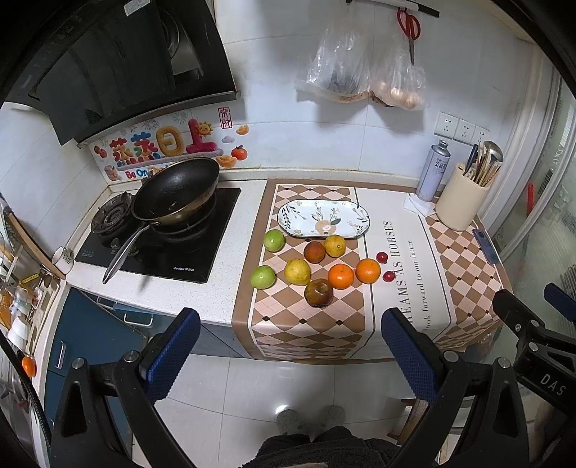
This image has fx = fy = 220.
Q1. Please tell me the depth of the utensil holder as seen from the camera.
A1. Roughly 0.550 m.

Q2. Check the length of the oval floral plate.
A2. Roughly 0.280 m.

